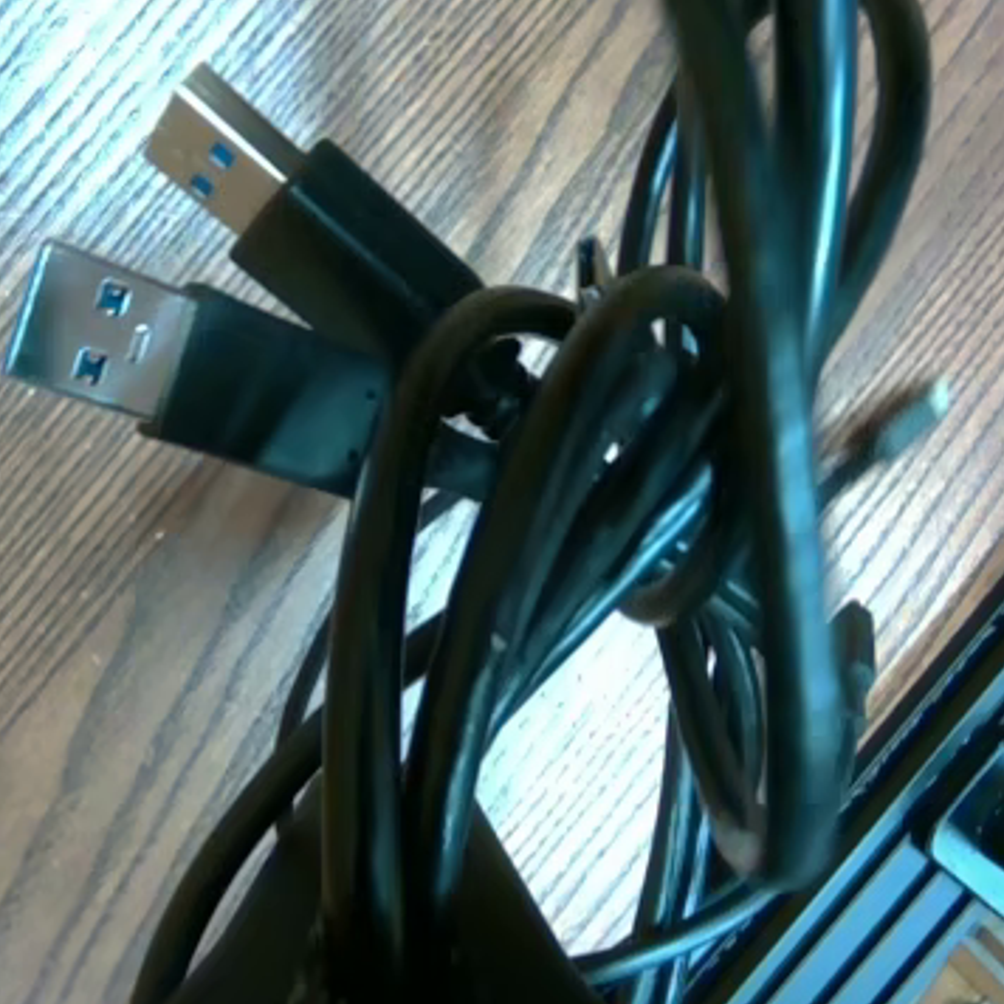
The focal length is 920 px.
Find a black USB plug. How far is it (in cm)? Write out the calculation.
Pixel: (334, 246)
Edges: (252, 273), (352, 162)
Apparent span = sqrt((352 - 252)^2 + (273 - 162)^2) = 149 px
Actual span: about 1.4 cm
Depth = focal length * actual span / apparent span = 920 * 1.4 / 149 = 8.6 cm
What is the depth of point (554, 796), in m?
0.250
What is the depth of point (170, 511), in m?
0.205
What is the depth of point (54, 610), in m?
0.204
